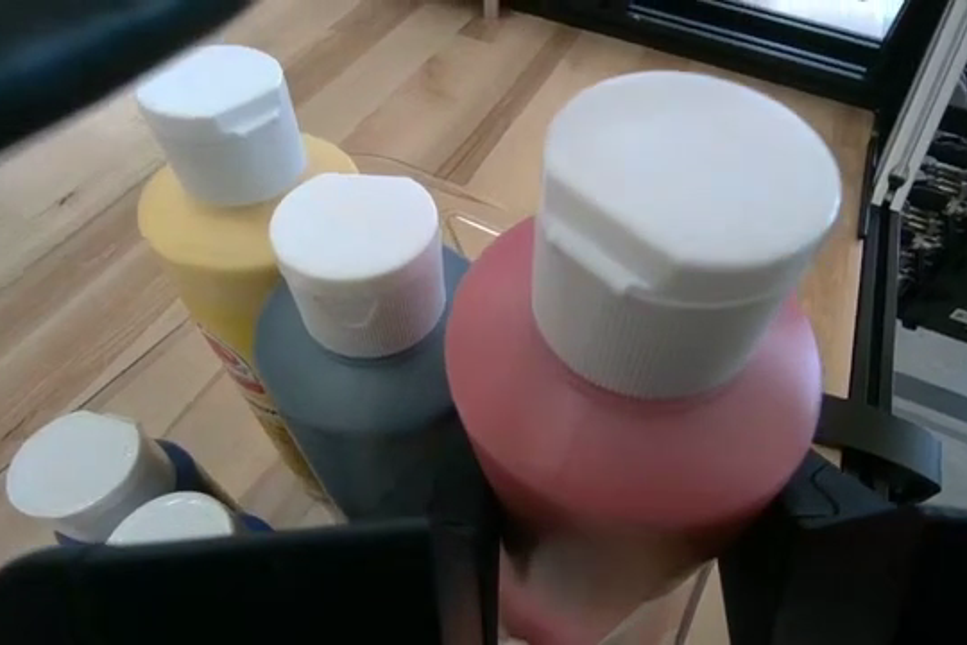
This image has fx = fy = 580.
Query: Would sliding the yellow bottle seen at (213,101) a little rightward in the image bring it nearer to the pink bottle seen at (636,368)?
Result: yes
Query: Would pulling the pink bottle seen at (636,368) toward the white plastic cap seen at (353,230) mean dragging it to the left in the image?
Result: yes
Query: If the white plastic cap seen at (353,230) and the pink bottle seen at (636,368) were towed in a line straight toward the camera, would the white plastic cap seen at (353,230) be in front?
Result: no
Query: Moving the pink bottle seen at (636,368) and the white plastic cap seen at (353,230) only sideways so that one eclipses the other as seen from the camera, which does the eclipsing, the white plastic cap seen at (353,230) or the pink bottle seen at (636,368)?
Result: the pink bottle
